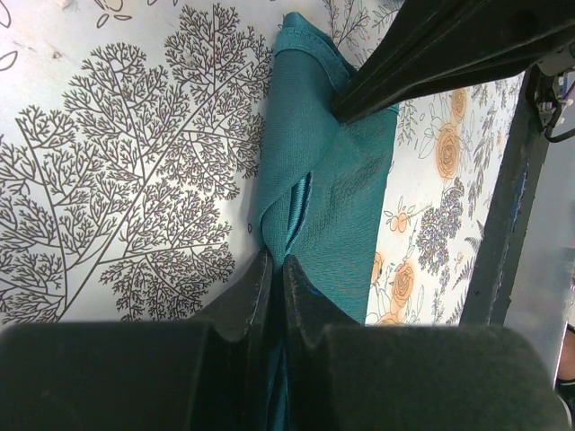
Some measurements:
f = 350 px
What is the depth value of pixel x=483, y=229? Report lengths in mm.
approximately 327 millimetres
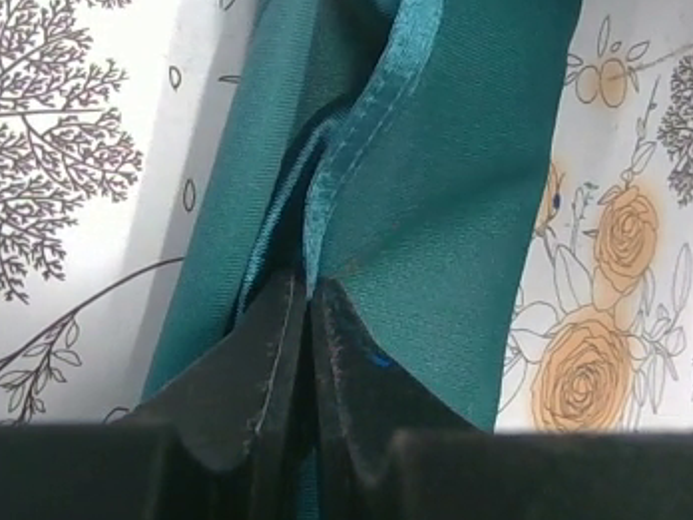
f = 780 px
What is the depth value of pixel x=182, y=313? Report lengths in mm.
approximately 137 millimetres
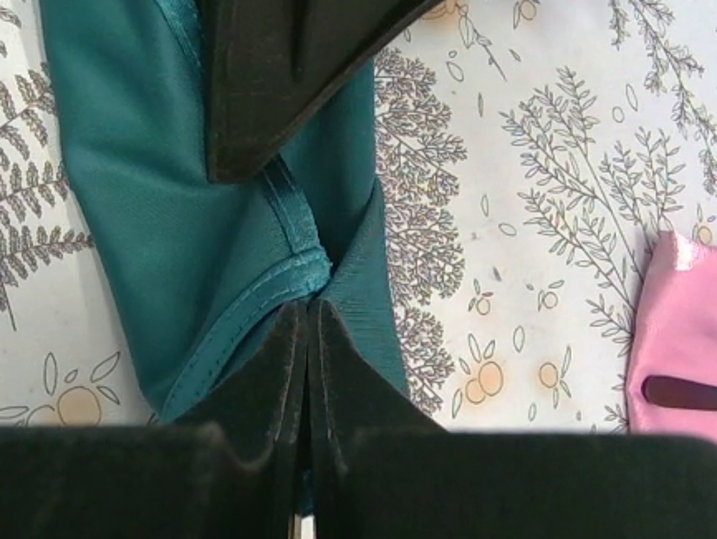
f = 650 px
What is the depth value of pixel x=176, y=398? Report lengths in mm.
approximately 162 millimetres
